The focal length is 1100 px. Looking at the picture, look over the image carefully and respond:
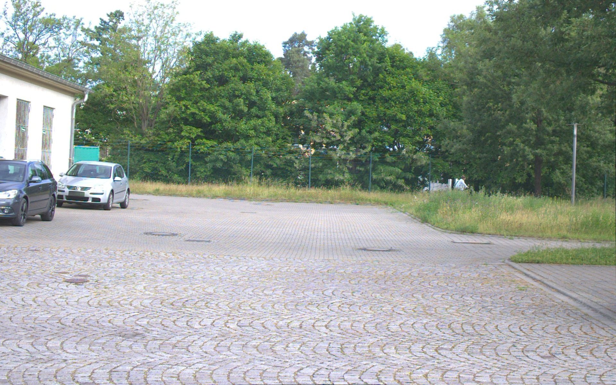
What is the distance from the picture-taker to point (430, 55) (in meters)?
71.4

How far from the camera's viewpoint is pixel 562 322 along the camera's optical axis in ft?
36.7

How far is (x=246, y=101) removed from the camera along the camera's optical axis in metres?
66.8

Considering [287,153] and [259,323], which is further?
[287,153]

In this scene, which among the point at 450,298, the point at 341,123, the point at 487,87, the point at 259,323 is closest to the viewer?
the point at 259,323

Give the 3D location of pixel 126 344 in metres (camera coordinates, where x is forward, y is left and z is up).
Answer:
(9.06, 1.48, -1.27)

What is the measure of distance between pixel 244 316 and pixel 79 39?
61.0m

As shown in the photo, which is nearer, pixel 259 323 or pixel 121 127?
pixel 259 323

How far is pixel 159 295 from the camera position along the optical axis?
12340 millimetres

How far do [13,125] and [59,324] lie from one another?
76.7 ft

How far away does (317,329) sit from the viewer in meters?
10.2

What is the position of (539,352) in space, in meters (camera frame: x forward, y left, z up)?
(9.34, -1.99, -1.39)

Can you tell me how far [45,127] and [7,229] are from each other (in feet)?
45.5

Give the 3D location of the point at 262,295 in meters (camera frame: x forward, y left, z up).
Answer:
(12.57, 0.50, -1.22)

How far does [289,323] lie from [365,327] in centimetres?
76

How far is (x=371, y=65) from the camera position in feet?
232

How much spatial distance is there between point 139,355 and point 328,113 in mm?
60332

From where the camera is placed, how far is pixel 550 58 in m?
19.0

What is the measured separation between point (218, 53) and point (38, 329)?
59.9 m

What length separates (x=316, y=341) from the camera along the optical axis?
9.66 meters

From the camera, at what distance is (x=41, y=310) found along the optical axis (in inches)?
431

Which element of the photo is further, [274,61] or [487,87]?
[274,61]

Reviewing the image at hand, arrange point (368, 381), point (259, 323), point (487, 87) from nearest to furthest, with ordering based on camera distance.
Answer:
point (368, 381)
point (259, 323)
point (487, 87)
